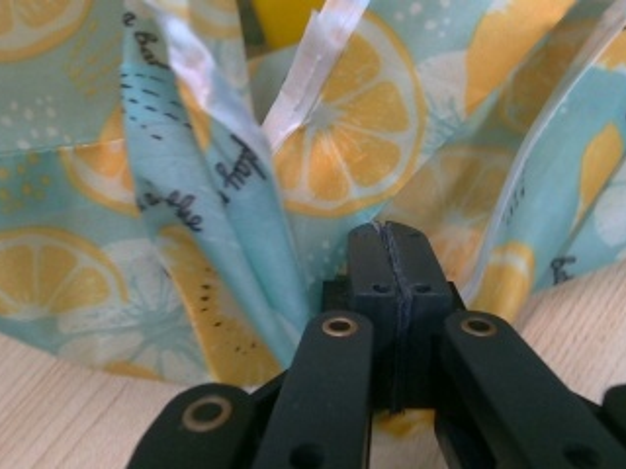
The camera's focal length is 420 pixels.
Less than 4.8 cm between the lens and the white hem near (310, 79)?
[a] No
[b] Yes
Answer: a
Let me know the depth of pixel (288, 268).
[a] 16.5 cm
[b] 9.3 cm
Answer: b
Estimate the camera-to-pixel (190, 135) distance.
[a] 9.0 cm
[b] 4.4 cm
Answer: a
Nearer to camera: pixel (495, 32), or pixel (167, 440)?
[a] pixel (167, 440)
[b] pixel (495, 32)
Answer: a
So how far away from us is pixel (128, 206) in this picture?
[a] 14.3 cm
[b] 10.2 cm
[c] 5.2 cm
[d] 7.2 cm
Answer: b
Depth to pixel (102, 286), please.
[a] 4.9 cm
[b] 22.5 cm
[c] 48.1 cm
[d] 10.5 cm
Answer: d
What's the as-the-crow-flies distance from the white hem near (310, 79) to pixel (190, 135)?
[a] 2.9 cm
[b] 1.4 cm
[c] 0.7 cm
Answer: a
